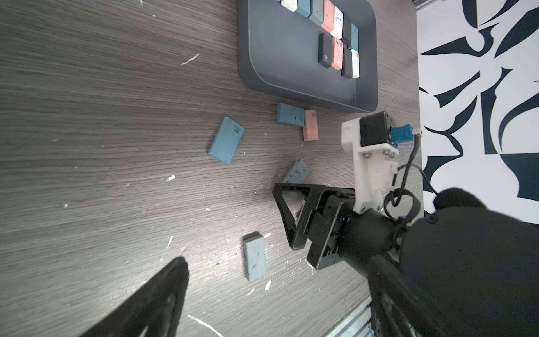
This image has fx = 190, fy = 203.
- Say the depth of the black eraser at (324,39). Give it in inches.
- 12.0 inches from the camera.
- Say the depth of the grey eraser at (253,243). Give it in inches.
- 8.9 inches from the camera.
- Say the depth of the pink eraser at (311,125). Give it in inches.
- 11.4 inches from the camera.
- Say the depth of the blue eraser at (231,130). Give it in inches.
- 8.4 inches from the camera.
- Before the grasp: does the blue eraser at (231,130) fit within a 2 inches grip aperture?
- Yes.
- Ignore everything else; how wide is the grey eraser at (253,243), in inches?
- About 1.0 inches.
